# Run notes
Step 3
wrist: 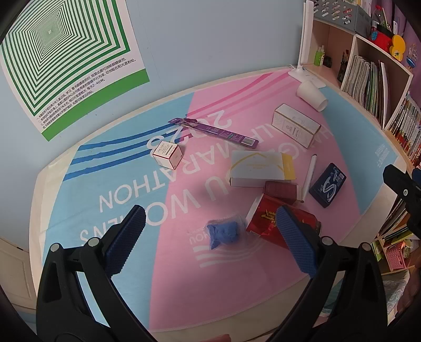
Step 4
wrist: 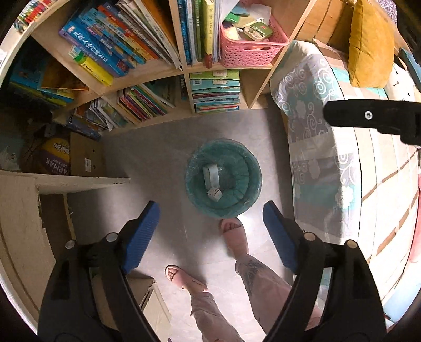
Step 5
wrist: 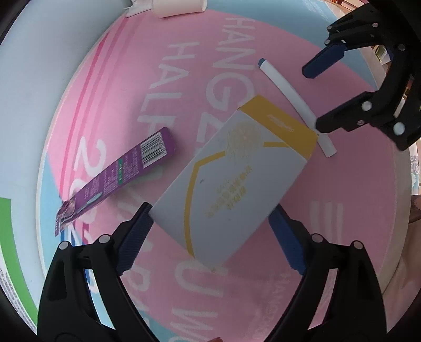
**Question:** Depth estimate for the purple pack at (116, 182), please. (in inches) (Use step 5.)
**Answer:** 5.3 inches

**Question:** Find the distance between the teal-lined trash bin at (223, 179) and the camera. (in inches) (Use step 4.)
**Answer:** 27.2 inches

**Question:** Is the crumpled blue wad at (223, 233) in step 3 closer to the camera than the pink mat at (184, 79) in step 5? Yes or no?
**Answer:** No

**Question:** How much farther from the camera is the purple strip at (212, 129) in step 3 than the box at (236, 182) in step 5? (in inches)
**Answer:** 11.5 inches

